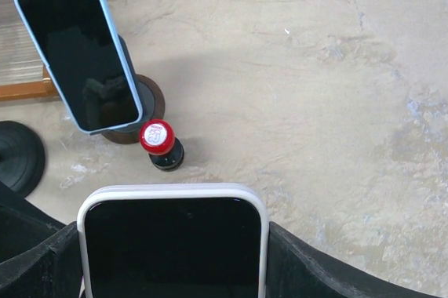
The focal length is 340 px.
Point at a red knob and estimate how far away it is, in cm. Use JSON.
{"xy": [156, 133], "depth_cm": 34.3}
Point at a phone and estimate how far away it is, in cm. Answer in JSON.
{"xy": [71, 29], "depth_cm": 30.5}
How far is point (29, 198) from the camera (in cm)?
43.3
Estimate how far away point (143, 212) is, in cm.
13.1
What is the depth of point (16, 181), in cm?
41.9
